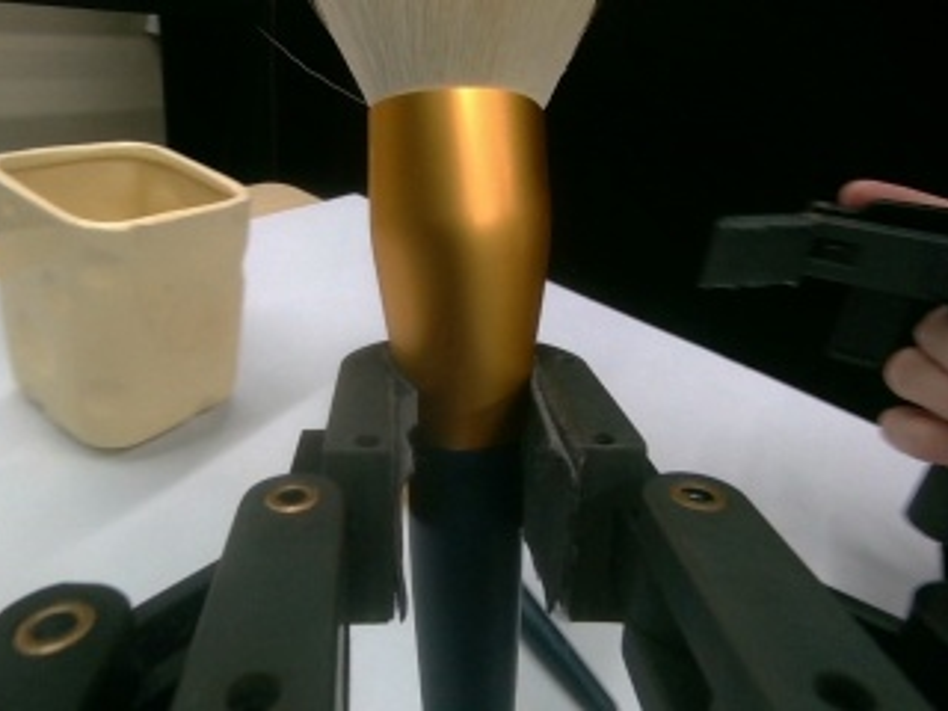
Does the cup fall short of being as far from the camera as the gold ferrule?

No

In pixel coordinates, is x of the gold ferrule minus x of the cup negative or positive?

Positive

If the only one of the cup and the gold ferrule left unmoved is the one nearest the lens, is the gold ferrule left unmoved?

Yes

To swap the places of the cup and the gold ferrule, which way in the image must the gold ferrule move, left or right?

Left

